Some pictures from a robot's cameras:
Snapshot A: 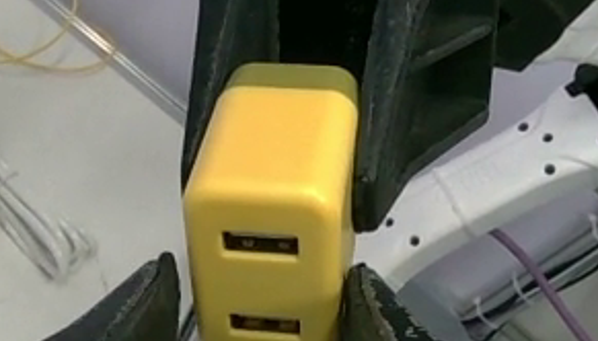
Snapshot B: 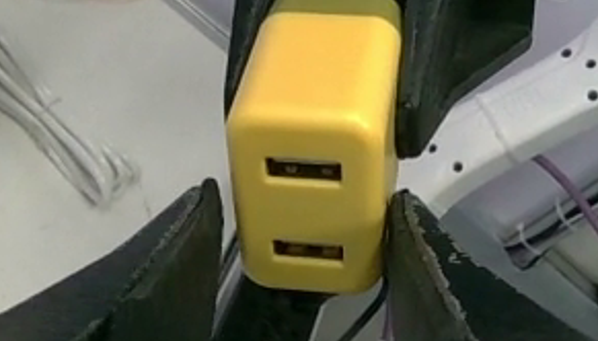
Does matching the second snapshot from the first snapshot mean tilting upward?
no

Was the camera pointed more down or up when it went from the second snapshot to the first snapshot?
up

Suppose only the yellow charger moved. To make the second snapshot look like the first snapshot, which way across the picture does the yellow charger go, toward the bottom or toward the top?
toward the bottom

